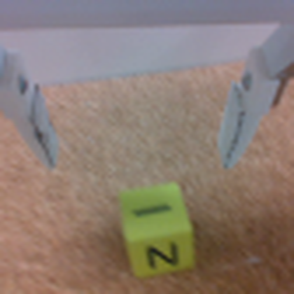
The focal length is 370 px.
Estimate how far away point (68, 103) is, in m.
0.332
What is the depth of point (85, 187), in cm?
26.0
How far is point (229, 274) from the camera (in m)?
0.208
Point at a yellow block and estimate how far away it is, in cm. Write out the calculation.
Location: (159, 229)
Opposite edges: (150, 190), (163, 269)
Size in pixels = √((163 − 150)² + (269 − 190)²) = 80 px
Real size ≈ 4.4 cm
Depth = focal length × real size ÷ size in pixels = 370 × 4.4 ÷ 80 = 20.4 cm
